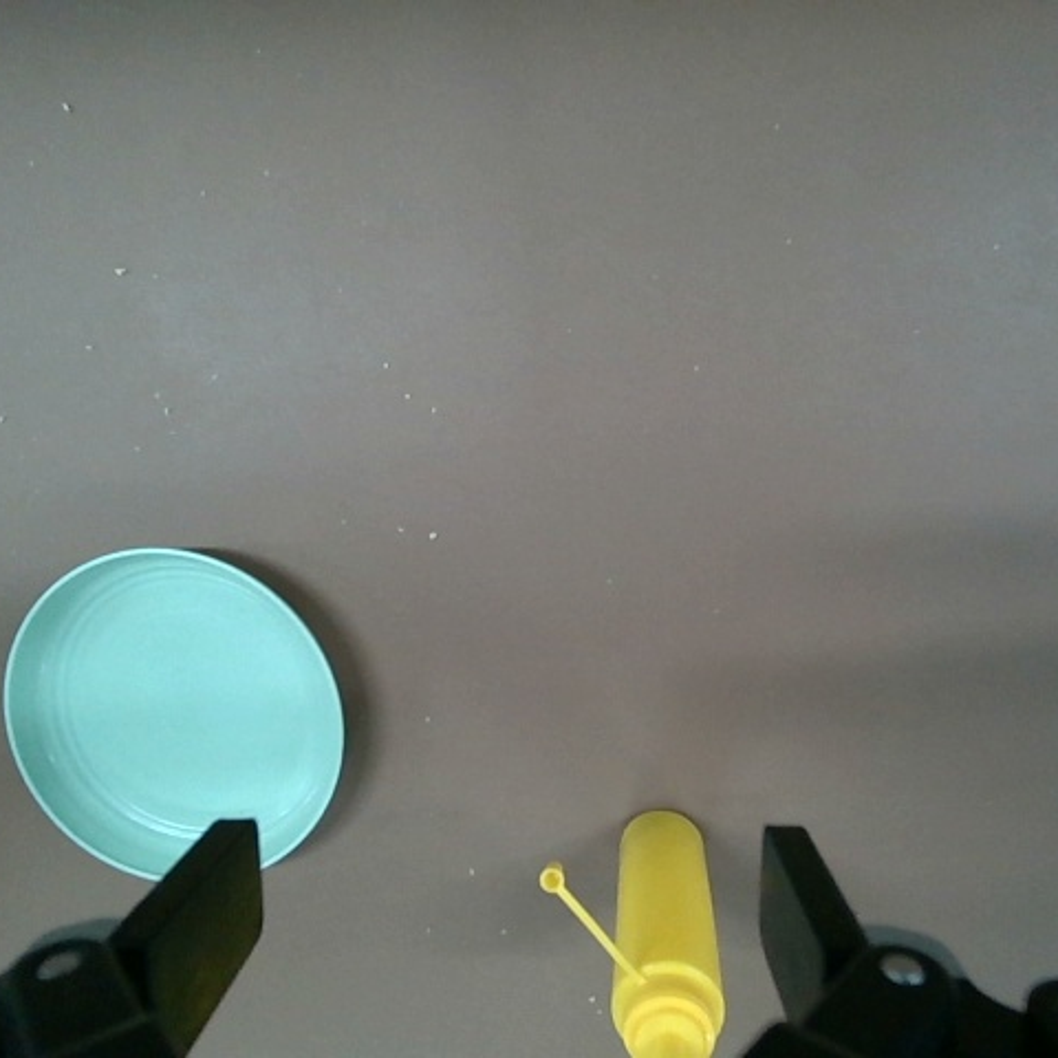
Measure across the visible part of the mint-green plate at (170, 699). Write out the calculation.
Physical size ≈ 19.6 cm
Edges: (6, 730), (335, 692)
Size in pixels = sqrt((335 - 6)^2 + (730 - 692)^2) = 331 px
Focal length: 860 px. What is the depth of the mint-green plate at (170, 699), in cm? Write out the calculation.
Depth = focal length * physical size / size in pixels = 860 * 19.6 / 331 = 50.9 cm
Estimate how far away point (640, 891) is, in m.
0.415
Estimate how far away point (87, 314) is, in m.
0.470
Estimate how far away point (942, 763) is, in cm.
46.8
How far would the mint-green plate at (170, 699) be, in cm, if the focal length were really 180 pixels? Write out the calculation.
Depth = focal length * physical size / size in pixels = 180 * 19.6 / 331 = 10.7 cm
